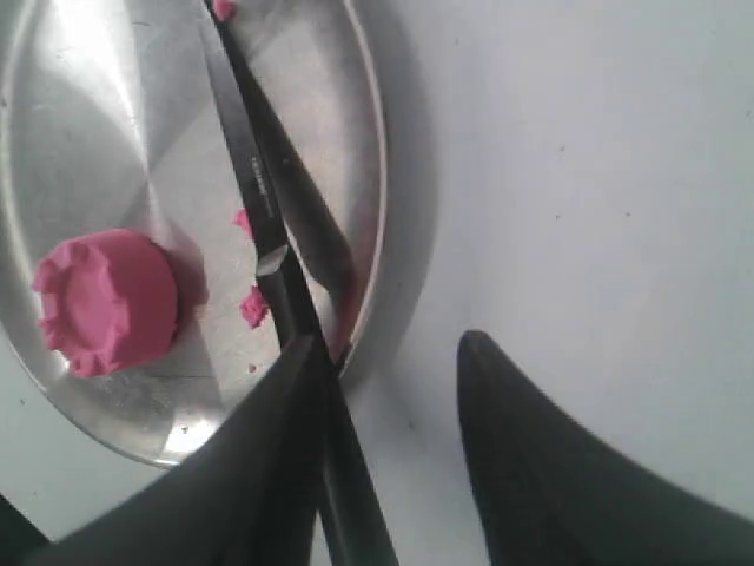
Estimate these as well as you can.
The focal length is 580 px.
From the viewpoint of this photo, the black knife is 0.231 metres away.
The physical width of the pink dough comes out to 0.063 metres.
